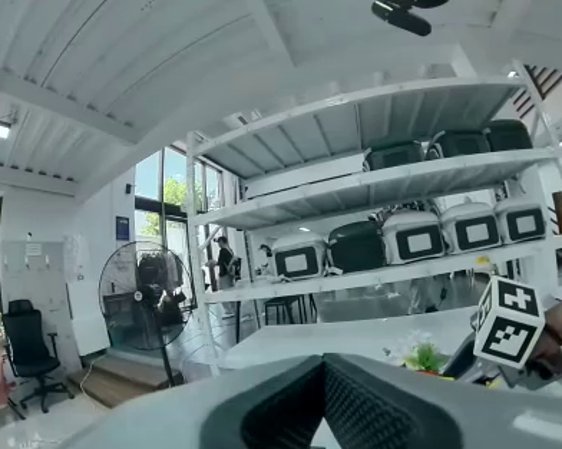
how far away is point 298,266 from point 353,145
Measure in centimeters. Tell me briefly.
That's roughly 92.1 cm.
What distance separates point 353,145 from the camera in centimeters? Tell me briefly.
Around 140.3 cm.
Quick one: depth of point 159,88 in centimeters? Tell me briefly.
181.7 cm from the camera.
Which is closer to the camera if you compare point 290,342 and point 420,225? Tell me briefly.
Point 420,225, it seems.
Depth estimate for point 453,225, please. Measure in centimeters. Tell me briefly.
I'd estimate 81.2 cm.
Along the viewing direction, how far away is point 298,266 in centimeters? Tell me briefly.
Its depth is about 108.3 cm.
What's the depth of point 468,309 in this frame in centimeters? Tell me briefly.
Its depth is about 101.1 cm.
